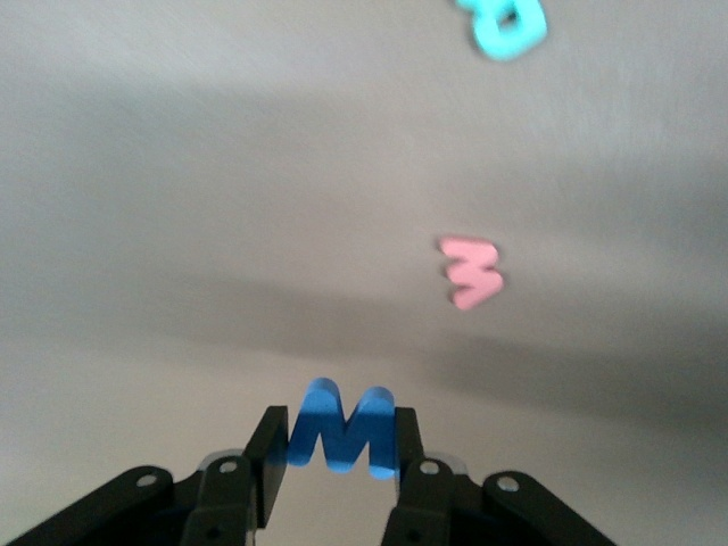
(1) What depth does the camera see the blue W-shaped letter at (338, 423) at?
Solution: 143 millimetres
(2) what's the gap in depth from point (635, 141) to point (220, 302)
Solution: 47 millimetres
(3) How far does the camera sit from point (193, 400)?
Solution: 262 millimetres
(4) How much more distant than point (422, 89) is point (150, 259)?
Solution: 41 millimetres
